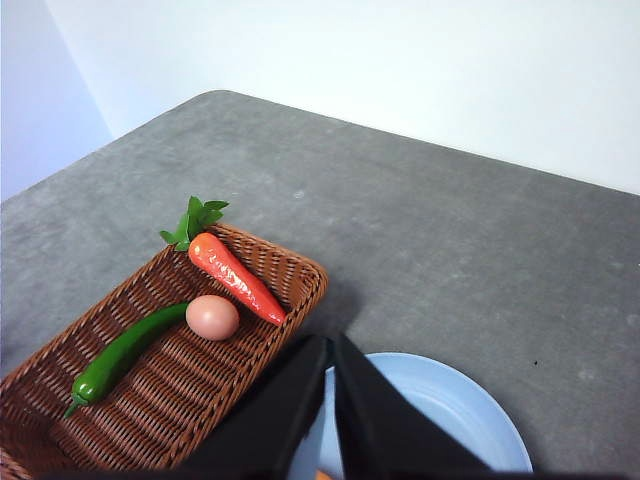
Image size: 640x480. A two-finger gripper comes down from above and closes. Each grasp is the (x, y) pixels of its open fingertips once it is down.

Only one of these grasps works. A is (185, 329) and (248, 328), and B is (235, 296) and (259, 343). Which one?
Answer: A

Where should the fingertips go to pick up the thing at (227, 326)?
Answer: [[184, 326], [252, 325]]

